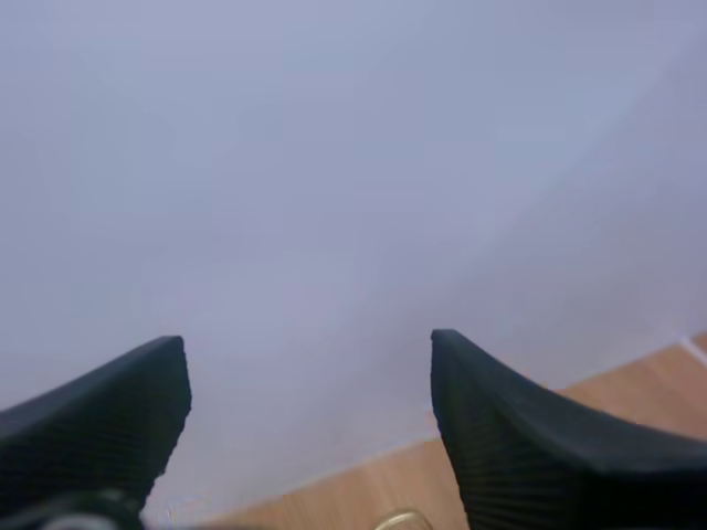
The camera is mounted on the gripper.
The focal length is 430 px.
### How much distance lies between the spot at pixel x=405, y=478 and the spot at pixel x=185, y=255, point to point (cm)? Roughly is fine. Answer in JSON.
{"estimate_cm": 29}

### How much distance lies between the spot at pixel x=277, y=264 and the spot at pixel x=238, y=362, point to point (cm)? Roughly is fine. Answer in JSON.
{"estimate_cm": 10}

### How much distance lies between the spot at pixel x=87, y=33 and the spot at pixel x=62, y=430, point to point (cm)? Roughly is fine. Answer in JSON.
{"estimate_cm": 18}

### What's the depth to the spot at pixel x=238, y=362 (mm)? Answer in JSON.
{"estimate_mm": 332}

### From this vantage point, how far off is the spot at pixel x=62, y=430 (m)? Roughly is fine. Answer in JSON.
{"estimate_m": 0.07}

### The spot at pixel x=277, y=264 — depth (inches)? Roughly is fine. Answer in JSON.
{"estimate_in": 11}

